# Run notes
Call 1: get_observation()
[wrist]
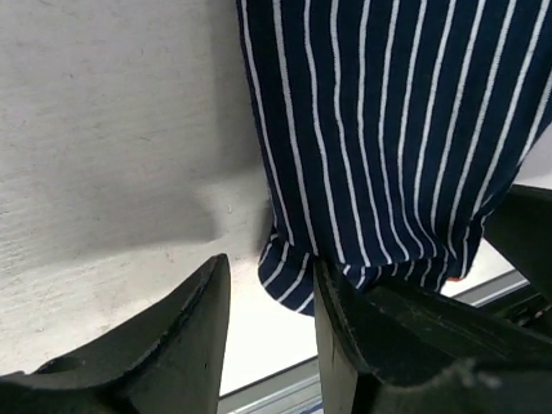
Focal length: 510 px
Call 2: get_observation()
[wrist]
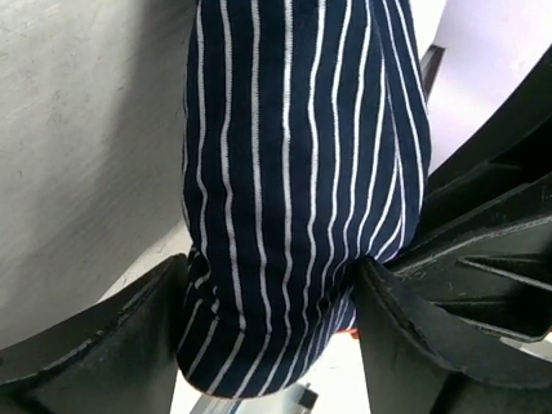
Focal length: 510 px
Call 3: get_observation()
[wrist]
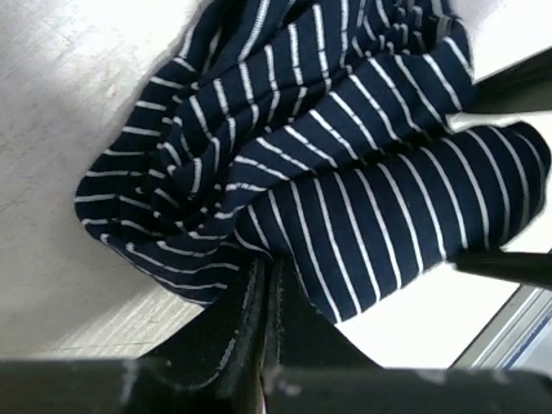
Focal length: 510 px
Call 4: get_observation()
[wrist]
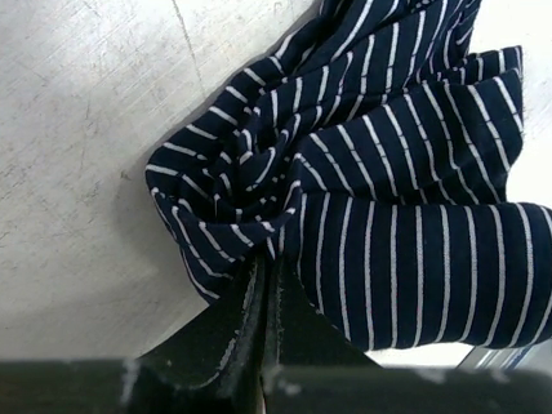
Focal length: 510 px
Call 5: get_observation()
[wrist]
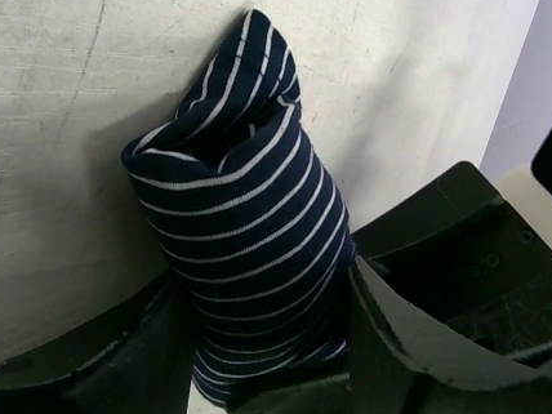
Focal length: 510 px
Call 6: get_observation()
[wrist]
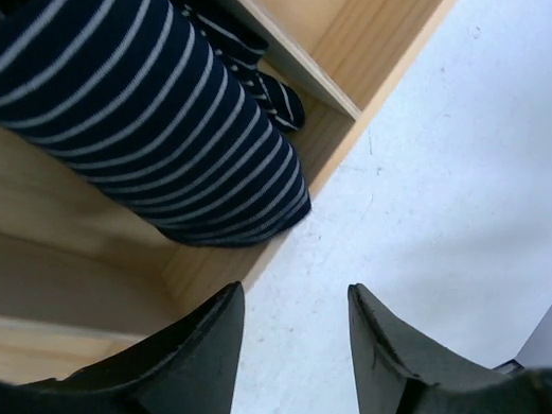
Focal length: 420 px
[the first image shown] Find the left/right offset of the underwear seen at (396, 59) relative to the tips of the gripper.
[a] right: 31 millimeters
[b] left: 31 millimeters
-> a
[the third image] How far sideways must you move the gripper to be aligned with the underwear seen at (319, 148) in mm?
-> right: 12 millimeters
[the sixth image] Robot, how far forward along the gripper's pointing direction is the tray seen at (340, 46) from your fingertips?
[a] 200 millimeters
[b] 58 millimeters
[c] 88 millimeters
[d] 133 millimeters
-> c
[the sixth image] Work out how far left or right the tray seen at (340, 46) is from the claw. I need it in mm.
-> right: 16 millimeters
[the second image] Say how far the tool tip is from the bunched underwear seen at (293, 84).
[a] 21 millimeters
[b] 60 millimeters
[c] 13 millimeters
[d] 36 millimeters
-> b
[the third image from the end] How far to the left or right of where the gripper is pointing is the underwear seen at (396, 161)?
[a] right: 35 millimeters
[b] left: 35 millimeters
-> a
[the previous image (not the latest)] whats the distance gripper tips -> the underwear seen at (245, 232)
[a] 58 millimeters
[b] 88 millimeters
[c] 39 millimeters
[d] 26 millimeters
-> c
